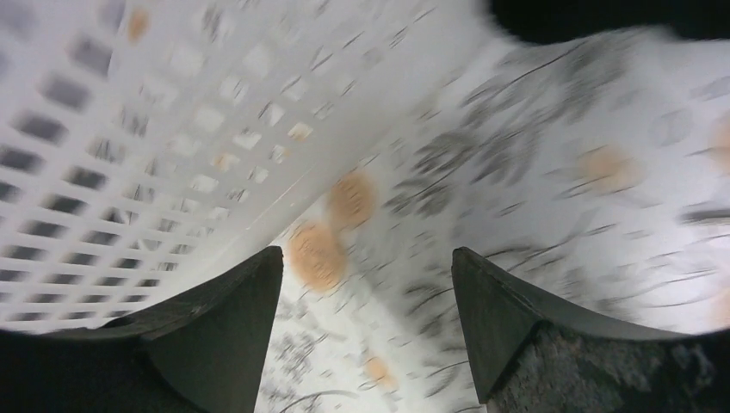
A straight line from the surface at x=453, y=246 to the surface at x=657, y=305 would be 7.2 centimetres long.
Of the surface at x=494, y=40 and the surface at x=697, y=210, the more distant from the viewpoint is the surface at x=494, y=40.
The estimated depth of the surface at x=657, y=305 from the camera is 12.2 centimetres.
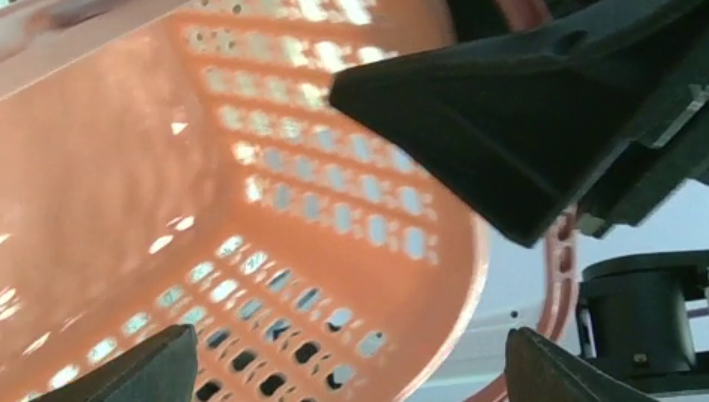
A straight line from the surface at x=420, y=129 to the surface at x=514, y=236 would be 4.4 centimetres long.
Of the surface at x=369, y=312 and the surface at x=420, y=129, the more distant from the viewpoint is the surface at x=369, y=312.
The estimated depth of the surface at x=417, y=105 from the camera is 19.3 centimetres.
